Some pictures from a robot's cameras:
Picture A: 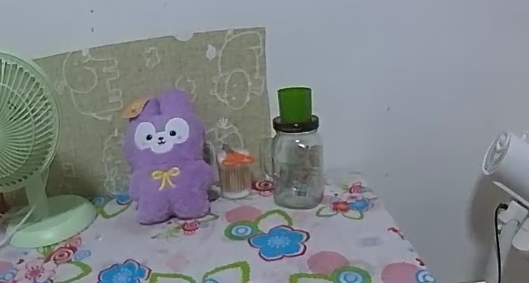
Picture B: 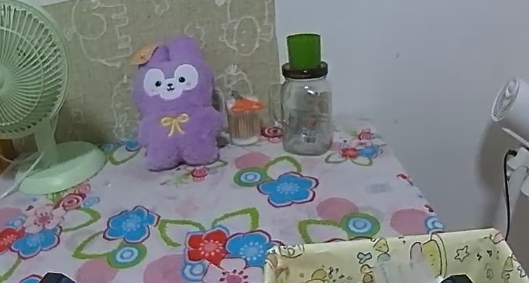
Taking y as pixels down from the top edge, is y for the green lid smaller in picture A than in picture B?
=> No
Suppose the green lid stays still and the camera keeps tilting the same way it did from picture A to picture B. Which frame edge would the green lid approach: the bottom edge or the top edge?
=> The top edge
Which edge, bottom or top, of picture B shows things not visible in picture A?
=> Bottom
